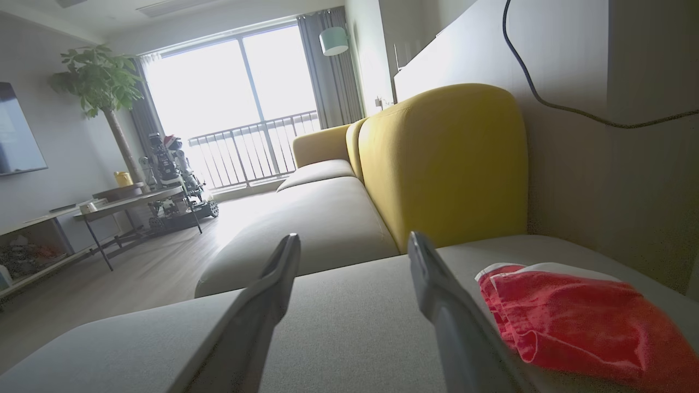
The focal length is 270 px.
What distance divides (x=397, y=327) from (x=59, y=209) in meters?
3.120

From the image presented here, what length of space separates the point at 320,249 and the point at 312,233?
0.282 ft

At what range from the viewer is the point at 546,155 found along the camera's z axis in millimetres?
553

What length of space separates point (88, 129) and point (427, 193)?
12.195 ft

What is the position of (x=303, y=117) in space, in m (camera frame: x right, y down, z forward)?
(-0.603, -1.051, 3.620)

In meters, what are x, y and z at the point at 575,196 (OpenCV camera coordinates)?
(0.430, 0.000, 0.506)

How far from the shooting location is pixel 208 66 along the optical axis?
343.9cm

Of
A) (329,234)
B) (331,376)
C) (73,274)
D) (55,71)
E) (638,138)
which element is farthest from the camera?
(55,71)

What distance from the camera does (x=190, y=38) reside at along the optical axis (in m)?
3.114

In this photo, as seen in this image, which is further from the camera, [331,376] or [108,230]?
[108,230]

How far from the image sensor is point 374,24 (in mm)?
1866

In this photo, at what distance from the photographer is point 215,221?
2704 mm

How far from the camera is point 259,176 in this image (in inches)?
149.00

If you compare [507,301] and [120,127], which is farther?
[120,127]

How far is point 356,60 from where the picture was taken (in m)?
2.967

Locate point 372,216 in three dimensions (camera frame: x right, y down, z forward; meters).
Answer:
(0.074, 0.064, 0.864)

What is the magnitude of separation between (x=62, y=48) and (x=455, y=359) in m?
4.224

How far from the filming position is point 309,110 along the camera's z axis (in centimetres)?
360.5

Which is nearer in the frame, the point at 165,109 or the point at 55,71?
the point at 55,71

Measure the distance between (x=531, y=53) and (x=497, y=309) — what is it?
52.9 cm

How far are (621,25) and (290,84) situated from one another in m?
3.552

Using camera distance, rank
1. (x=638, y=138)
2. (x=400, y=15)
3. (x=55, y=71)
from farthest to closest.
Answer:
(x=55, y=71) → (x=400, y=15) → (x=638, y=138)

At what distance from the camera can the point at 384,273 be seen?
18.43 inches
